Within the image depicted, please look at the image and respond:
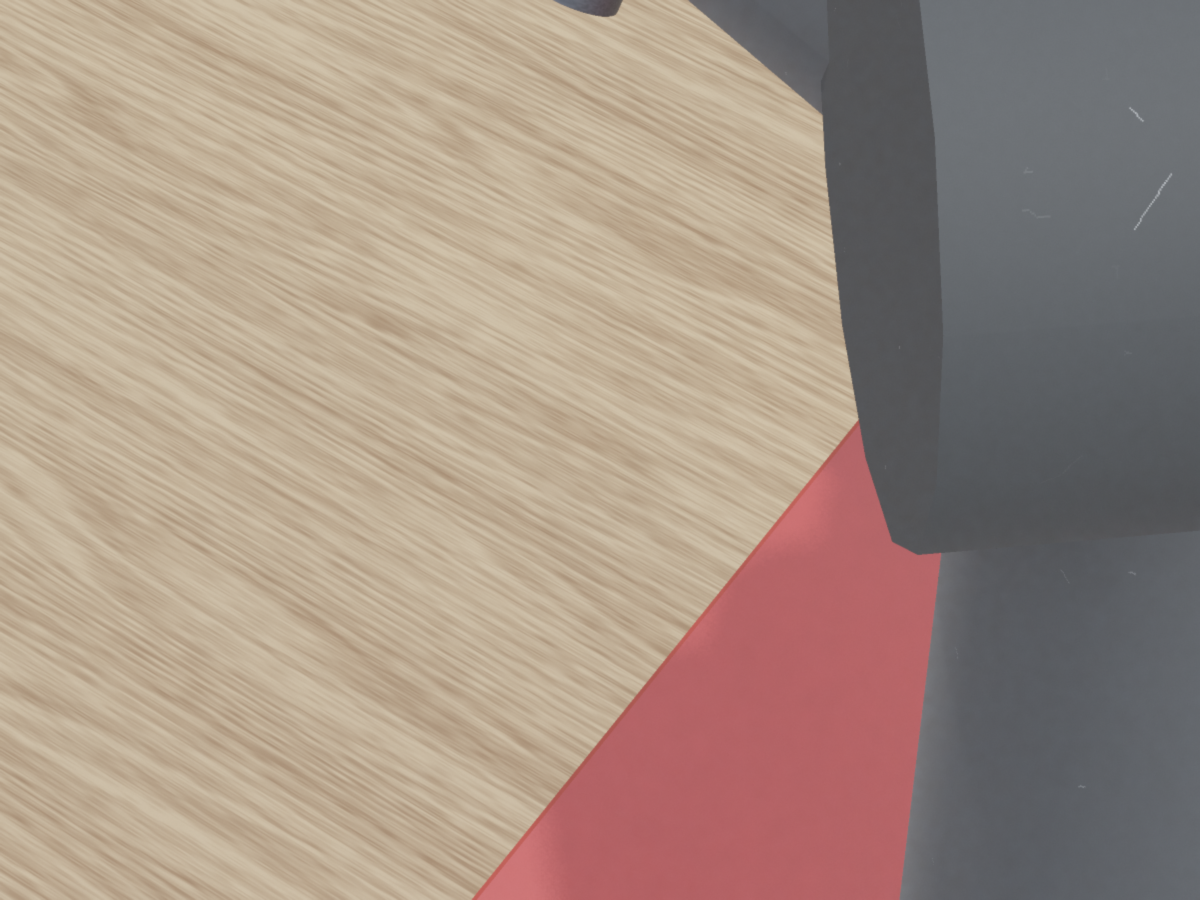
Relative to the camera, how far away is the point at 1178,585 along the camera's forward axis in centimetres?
49.2

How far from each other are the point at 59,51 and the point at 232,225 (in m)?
0.17

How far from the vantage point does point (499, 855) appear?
1.76m

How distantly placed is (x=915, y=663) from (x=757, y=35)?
0.55 metres

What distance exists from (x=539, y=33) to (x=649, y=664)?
43.2 centimetres

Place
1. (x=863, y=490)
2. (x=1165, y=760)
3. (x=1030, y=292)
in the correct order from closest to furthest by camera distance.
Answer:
1. (x=1030, y=292)
2. (x=1165, y=760)
3. (x=863, y=490)

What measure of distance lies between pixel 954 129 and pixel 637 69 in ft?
5.44

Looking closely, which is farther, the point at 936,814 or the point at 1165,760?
the point at 936,814

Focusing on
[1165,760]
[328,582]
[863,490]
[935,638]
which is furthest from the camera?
[328,582]

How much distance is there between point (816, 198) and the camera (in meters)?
2.01

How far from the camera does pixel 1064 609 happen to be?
20.06 inches

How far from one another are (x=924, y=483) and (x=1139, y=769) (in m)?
0.10

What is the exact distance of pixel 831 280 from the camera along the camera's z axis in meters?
1.97

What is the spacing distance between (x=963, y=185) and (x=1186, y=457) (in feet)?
0.15

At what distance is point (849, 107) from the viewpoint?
48.8 centimetres

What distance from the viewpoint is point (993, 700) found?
544 mm

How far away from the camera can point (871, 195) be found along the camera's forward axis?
47.4cm

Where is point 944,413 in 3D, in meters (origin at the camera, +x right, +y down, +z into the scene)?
(0.041, -0.004, 0.431)

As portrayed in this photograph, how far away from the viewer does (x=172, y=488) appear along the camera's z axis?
1.90 m

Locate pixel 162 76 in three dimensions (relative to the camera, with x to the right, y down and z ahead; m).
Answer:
(-0.247, -0.211, 2.065)

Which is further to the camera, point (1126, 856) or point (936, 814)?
point (936, 814)

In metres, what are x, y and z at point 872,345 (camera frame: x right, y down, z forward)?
(0.036, -0.014, 0.486)
